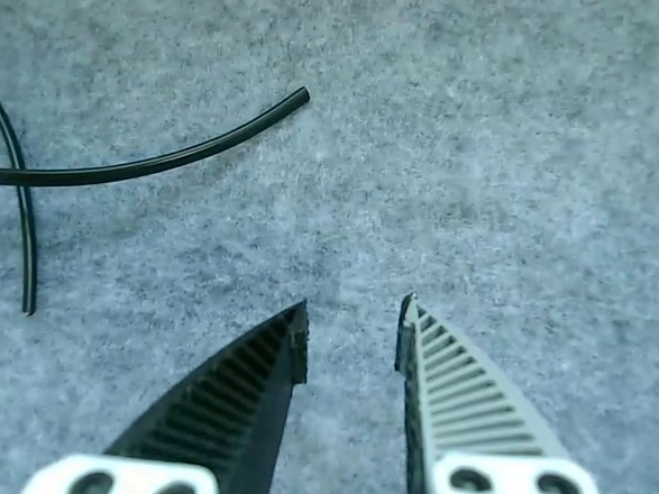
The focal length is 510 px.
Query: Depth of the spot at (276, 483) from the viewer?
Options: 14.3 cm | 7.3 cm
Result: 14.3 cm
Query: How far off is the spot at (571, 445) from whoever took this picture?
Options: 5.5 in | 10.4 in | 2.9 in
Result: 5.5 in
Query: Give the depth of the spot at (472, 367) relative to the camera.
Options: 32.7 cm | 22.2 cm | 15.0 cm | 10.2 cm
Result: 10.2 cm
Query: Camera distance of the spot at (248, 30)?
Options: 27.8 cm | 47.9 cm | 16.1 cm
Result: 16.1 cm
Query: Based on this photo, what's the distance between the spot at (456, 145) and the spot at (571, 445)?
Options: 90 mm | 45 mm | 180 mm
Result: 90 mm
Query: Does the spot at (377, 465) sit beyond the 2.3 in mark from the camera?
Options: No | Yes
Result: Yes
